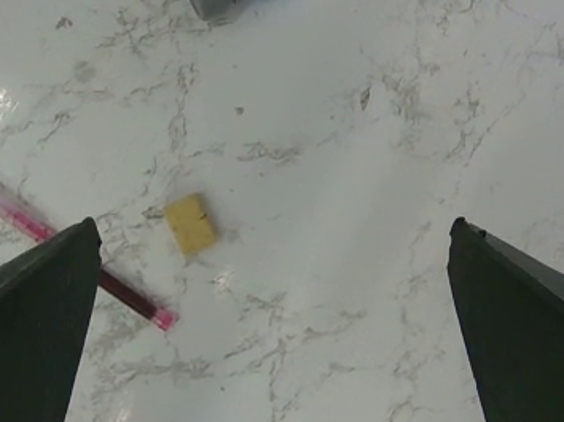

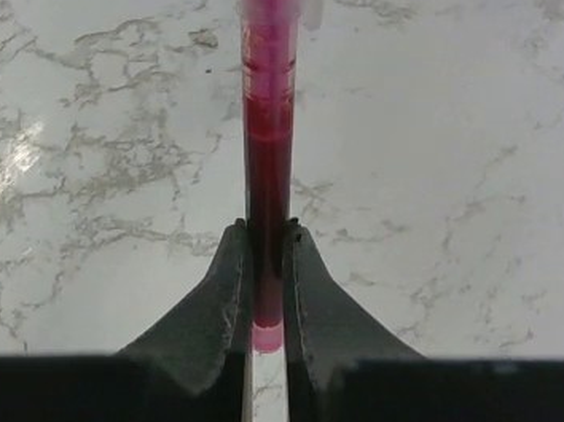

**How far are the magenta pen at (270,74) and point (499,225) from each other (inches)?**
10.6 in

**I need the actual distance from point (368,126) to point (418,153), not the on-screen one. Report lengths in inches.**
1.3 in

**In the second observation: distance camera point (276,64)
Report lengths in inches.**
4.2 in

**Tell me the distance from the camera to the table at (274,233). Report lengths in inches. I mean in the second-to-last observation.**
15.4 in

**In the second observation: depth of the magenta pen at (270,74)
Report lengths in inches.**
4.2 in

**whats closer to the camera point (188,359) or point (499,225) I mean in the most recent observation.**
Point (188,359)

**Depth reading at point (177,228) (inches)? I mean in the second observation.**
11.6 in

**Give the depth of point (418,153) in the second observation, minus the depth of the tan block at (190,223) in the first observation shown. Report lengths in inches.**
-2.3 in

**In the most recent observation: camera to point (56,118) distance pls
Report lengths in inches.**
10.2 in

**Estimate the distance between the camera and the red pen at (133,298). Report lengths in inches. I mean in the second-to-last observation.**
14.7 in

